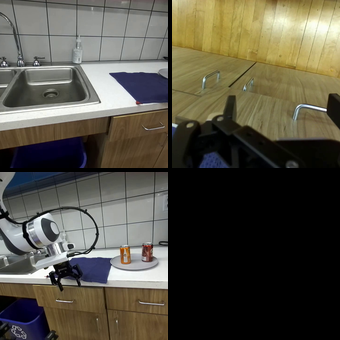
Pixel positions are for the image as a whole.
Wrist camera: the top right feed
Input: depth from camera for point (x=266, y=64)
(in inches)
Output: 35.0
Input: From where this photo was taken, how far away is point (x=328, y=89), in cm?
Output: 63.8
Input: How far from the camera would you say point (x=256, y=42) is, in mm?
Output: 980
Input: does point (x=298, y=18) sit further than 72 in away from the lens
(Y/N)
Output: N
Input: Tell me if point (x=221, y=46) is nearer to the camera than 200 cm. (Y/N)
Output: Y
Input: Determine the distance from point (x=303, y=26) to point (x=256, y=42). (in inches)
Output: 10.6
